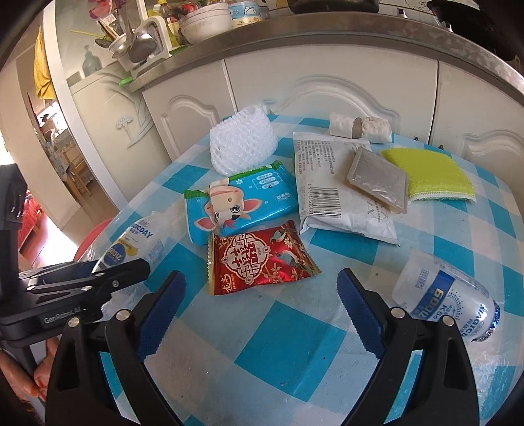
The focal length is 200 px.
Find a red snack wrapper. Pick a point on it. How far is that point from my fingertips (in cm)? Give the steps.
Where the fingertips would meet: pixel (265, 272), depth ~ 12.9 cm
Red snack wrapper: pixel (273, 255), depth ~ 14.6 cm
Ahead = object depth - fingertip depth = 14.6 - 12.9 = 1.7 cm
Right of the fingertips ~ 0.7 cm
Down from the fingertips ~ -0.9 cm
Total distance = sqrt(ahead**2 + right**2 + down**2) = sqrt(1.7**2 + 0.7**2 + (-0.9)**2) = 2.0 cm
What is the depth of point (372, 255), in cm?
14.6
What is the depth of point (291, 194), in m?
0.193
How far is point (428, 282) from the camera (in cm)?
8.4
